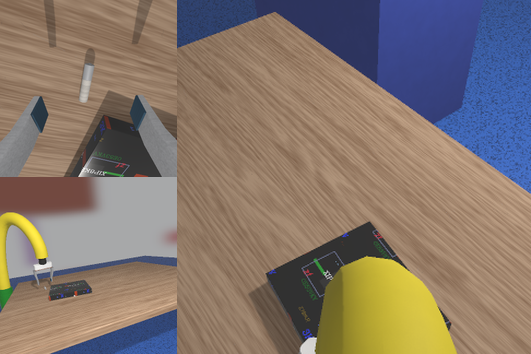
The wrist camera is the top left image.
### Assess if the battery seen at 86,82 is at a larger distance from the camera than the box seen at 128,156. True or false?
false

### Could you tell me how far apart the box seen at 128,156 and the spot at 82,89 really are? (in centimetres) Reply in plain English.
The estimated distance from the spot at 82,89 to the box seen at 128,156 is 11.1 centimetres.

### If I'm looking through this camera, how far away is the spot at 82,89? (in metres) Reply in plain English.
From where the picture was taken, the spot at 82,89 is about 0.121 metres away.

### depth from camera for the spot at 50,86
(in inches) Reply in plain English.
The depth of the spot at 50,86 is 5.1 inches.

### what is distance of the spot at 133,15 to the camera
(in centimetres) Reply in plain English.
The range from the camera to the spot at 133,15 is 10.1 centimetres.

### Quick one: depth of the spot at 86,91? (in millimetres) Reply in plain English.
Relative to the camera, the spot at 86,91 sits at a depth of 121 millimetres.

